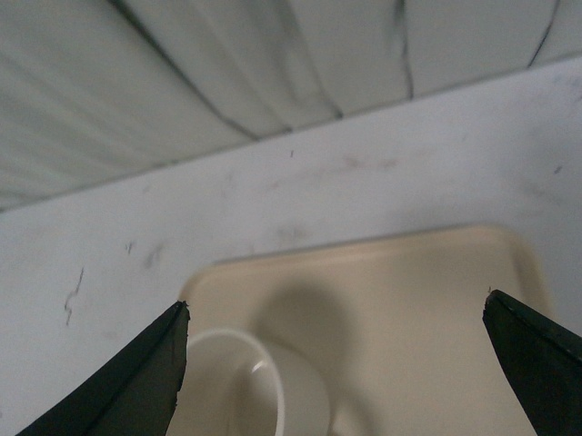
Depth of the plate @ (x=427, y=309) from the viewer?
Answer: 10.3 in
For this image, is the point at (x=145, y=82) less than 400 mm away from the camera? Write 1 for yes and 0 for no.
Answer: 1
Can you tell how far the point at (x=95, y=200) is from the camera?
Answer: 20.3 in
